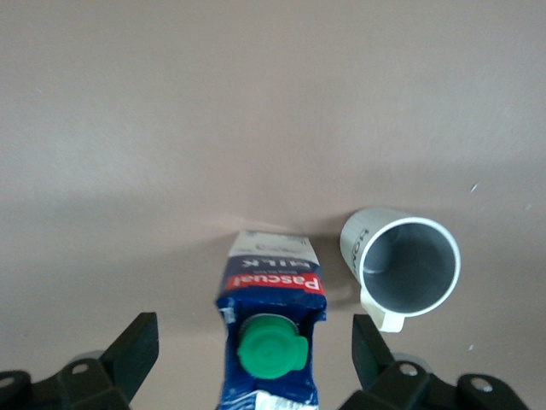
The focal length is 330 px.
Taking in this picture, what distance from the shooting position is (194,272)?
365 mm

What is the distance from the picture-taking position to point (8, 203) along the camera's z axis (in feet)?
1.161

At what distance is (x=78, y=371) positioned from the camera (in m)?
0.102

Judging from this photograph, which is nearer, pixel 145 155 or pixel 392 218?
pixel 392 218

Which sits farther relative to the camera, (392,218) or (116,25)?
(116,25)

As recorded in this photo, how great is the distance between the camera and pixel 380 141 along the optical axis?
348mm

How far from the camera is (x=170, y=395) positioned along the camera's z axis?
0.385 meters

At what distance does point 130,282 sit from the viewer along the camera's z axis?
0.366 m

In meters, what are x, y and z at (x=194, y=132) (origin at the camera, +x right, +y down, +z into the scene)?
(-0.084, -0.079, 0.345)

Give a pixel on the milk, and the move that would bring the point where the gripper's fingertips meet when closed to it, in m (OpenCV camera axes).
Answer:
[269, 333], offset (0.007, 0.001, 0.002)

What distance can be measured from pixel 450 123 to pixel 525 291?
210 millimetres

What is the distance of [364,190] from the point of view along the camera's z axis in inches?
13.95

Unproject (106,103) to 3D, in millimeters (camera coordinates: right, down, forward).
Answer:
(-176, -109, 341)

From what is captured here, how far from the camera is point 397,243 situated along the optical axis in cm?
35.7

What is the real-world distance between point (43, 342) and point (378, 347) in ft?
1.342

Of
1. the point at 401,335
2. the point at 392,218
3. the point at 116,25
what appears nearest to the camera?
the point at 392,218

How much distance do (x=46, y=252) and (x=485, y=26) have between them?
523 millimetres

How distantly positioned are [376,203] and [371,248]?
0.049 metres
